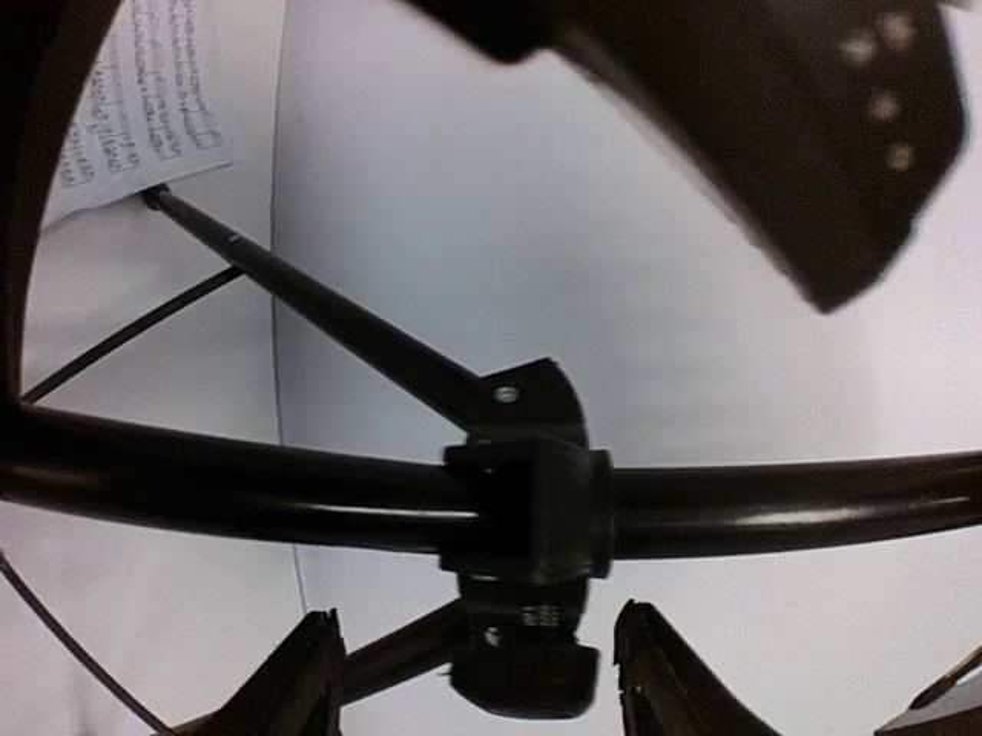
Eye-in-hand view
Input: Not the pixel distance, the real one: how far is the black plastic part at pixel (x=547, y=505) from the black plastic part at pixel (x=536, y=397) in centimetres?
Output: Estimated: 4.2 cm.
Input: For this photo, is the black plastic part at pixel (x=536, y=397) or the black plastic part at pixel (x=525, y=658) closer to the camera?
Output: Should be the black plastic part at pixel (x=525, y=658).
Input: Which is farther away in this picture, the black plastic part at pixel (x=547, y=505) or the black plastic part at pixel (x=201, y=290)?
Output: The black plastic part at pixel (x=201, y=290), I'd say.
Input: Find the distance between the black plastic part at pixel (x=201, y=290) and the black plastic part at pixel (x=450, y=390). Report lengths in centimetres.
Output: Somewhere around 31.6 cm.
